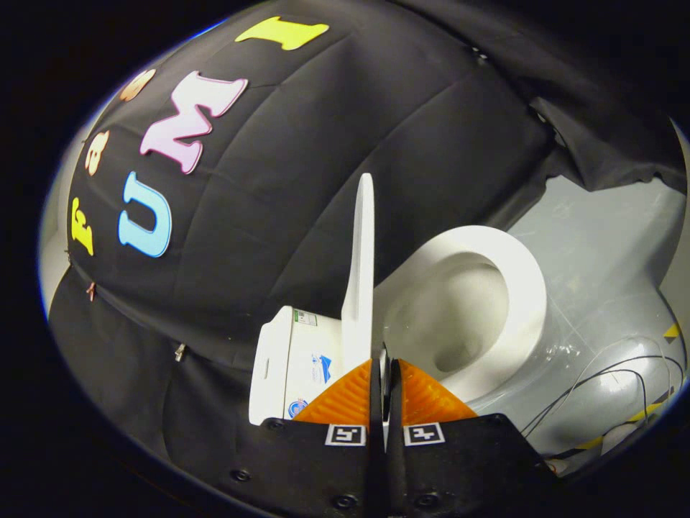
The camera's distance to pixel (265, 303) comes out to 94 centimeters.
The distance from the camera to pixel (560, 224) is 58 centimeters.
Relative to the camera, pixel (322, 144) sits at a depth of 63 centimeters.
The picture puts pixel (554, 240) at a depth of 58 centimeters.
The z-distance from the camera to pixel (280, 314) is 63 centimeters.
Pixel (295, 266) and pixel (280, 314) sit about 27 centimeters from each other.
